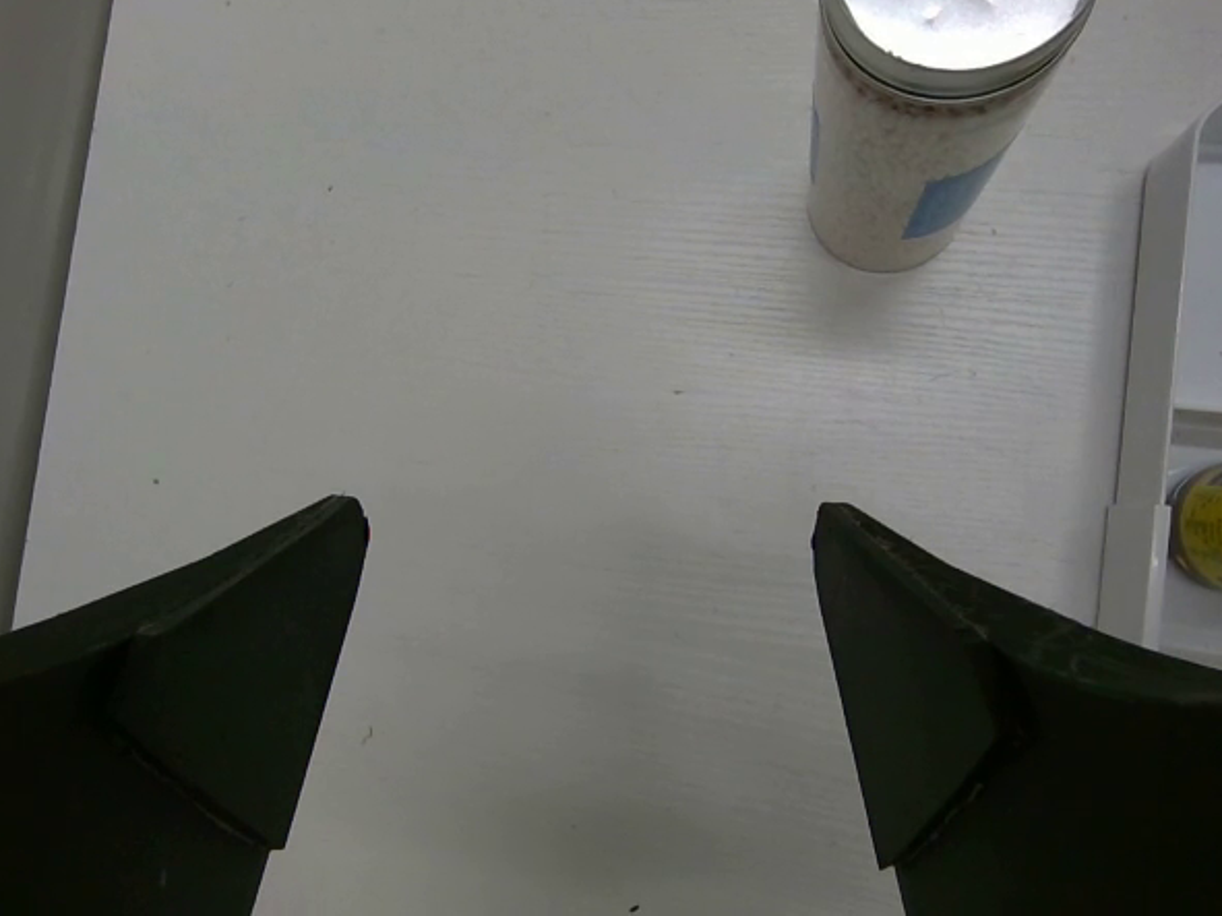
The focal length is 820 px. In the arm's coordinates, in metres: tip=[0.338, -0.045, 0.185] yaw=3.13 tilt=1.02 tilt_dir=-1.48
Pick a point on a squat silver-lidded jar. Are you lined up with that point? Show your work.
Squat silver-lidded jar: at (948, 17)
Spot straight below the gripper: (677, 527)
Error right in the image ≈ 0.074 m
Error up in the image ≈ 0.104 m
Image right, in the arm's axes = (cos(yaw), sin(yaw)) = (cos(3.13), sin(3.13)) = (-1.000, 0.012)
Image up, in the arm's axes = (-sin(yaw), cos(yaw)) = (-0.012, -1.000)
Move = error right × image right + error up × image up = 0.074 × (-1.000, 0.012) + 0.104 × (-0.012, -1.000) = (-0.075, -0.103) m
Target = tip + move = (0.338, -0.045) + (-0.075, -0.103) = (0.263, -0.148) m
Length of the move = √((-0.075)² + (-0.103)²) = 0.127 m
Lined up (within 0.02 m)? 0.127 ≥ 0.02, so no
